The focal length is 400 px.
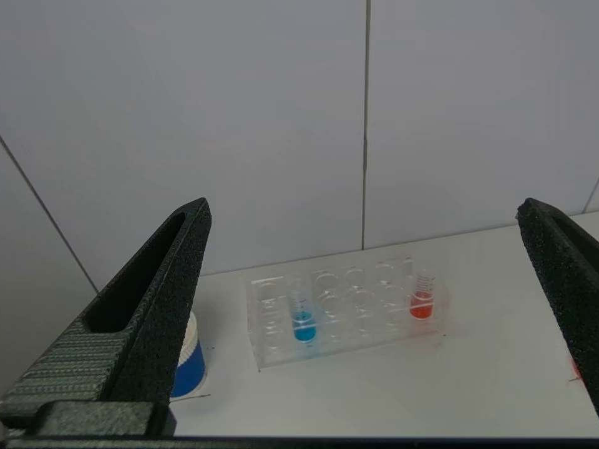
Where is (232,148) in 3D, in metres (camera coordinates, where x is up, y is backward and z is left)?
(0.092, -0.494, 0.080)

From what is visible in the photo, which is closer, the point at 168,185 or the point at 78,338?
the point at 78,338

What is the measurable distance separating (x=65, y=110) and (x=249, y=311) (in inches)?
11.59

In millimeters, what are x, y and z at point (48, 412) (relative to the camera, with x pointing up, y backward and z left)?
(-29, -64, 38)

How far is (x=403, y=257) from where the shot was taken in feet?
2.05

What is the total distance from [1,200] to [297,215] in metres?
0.36

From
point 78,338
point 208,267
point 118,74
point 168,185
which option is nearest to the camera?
point 78,338

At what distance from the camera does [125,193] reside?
1.698 ft

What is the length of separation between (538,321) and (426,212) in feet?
0.70

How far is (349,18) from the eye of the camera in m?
0.41

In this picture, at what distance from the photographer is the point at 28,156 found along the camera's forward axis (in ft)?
1.54

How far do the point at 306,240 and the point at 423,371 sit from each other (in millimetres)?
246

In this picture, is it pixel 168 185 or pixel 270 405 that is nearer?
pixel 270 405

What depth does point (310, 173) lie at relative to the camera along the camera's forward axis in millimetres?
531

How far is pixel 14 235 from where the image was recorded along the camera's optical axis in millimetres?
539

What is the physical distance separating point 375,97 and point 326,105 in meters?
0.06

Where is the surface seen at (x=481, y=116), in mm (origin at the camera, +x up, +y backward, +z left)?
(142, -507, -238)

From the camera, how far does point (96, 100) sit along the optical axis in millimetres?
437

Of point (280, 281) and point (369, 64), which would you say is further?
point (280, 281)

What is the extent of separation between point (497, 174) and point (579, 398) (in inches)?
12.13

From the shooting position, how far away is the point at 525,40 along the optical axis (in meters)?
0.45

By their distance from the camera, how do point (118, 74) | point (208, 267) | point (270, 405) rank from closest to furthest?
point (118, 74) → point (270, 405) → point (208, 267)

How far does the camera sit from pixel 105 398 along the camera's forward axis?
0.222 ft
